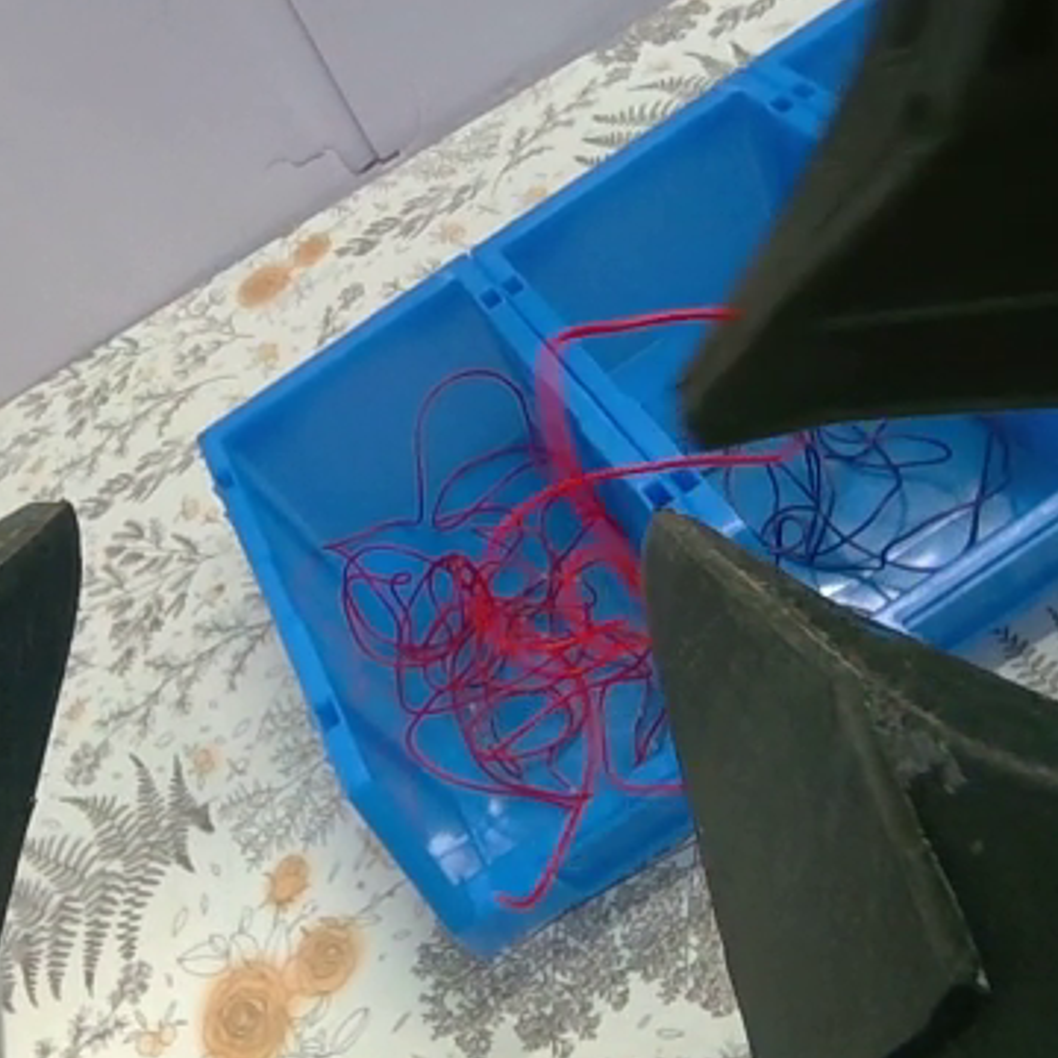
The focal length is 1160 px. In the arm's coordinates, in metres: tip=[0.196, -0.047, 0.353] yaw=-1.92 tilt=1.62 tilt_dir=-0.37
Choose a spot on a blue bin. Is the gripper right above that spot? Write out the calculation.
Blue bin: at (312, 465)
Spot straight below the gripper: below the picture
Error right in the picture ~ -0.154 m
Error up in the picture ~ 0.264 m
Picture right, in the arm's axes = (cos(yaw), sin(yaw)) = (cos(-1.92), sin(-1.92)) = (-0.342, -0.940)
Picture up, in the arm's axes = (-sin(yaw), cos(yaw)) = (0.940, -0.342)
Move = error right * picture right + error up * picture up = -0.154 * (-0.342, -0.940) + 0.264 * (0.940, -0.342) = (0.301, 0.054) m
Target = tip + move = (0.196, -0.047) + (0.301, 0.054) = (0.497, 0.007) m
Distance to move = sqrt(0.301**2 + 0.054**2) = 0.306 m
Lined up (within 0.02 m)? 0.306 >= 0.02, so no
